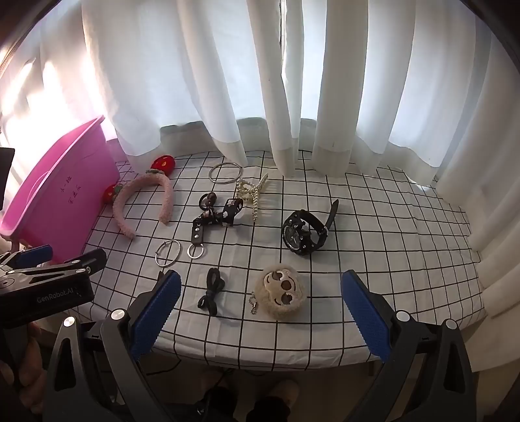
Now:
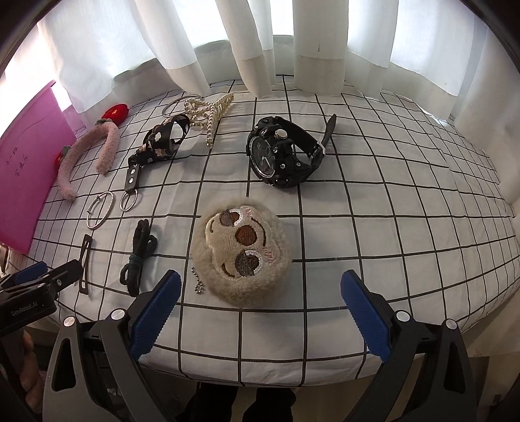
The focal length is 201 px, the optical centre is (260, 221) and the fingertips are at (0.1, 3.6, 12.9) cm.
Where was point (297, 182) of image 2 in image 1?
[310, 252]
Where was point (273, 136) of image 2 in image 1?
[300, 229]
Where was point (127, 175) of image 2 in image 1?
[193, 231]
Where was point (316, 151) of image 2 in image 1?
[323, 232]
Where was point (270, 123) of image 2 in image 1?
[298, 216]
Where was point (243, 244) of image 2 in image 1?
[285, 289]
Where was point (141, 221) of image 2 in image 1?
[212, 268]
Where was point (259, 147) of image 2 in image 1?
[290, 230]
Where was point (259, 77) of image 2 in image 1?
[288, 163]
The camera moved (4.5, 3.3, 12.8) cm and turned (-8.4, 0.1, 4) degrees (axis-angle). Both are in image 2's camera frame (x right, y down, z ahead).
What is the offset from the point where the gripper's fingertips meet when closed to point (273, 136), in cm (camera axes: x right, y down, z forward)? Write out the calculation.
Same point in image 1: (300, 229)
Lens distortion: too large to triangulate
Depth by eye ≈ 14.7 cm
Right of the camera ≈ 1.0 cm
Down from the camera ≈ -6.6 cm
Offset = (right, down, depth) − fingertips = (1.0, -6.6, 14.7) − (0.1, 3.6, 12.9) = (0.9, -10.2, 1.8) cm
If I closed now, would that point be between the fingertips? no
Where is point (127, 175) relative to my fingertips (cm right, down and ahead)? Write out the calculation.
Same point in image 1: (193, 231)
Lens distortion: too large to triangulate
Depth by eye ≈ 19.9 cm
Right of the camera ≈ -16.1 cm
Down from the camera ≈ -5.6 cm
Offset = (right, down, depth) − fingertips = (-16.1, -5.6, 19.9) − (0.1, 3.6, 12.9) = (-16.2, -9.2, 7.0) cm
If I closed now, would that point be between the fingertips? no
